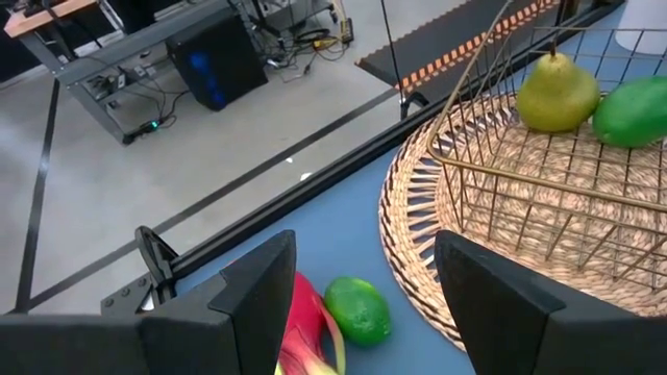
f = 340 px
How long is the lime @ (357,310), measured along its longest visible side?
I'd guess 6.4 cm.
How wide is the lime @ (357,310), for grasping purposes?
Looks like 4.4 cm.
What is the distance between the camera and the lime @ (357,310)?
The camera is 28.9 cm from the lime @ (357,310).
